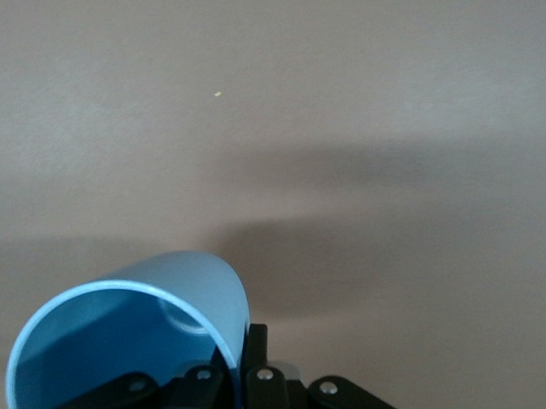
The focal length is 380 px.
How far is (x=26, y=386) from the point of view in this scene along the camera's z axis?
5.17 inches

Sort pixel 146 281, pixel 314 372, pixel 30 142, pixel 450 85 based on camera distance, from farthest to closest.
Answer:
pixel 314 372 → pixel 450 85 → pixel 30 142 → pixel 146 281

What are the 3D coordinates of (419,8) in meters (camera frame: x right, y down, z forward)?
(0.104, -0.139, 0.275)

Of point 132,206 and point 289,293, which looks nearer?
point 132,206

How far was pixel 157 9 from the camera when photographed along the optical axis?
254 mm

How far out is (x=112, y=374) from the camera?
6.72 inches

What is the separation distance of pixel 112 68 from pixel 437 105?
23.3cm

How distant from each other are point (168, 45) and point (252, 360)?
0.706ft

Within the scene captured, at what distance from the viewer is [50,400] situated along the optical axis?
14.1cm

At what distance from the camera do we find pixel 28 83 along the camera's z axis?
25.1 centimetres

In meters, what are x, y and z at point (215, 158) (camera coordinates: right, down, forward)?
(-0.041, -0.032, 0.273)

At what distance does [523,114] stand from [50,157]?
350 millimetres

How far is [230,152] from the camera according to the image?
0.274 metres

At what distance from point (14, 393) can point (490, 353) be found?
0.348 m

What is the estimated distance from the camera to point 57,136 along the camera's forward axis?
0.847 ft

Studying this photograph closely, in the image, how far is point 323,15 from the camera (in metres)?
0.268

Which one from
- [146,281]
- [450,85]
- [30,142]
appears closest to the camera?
[146,281]

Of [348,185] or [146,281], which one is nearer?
[146,281]

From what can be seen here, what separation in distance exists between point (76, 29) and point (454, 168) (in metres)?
0.286

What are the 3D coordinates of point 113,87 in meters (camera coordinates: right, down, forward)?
(-0.108, -0.079, 0.258)

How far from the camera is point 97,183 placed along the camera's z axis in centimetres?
26.6

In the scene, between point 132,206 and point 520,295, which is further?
point 520,295
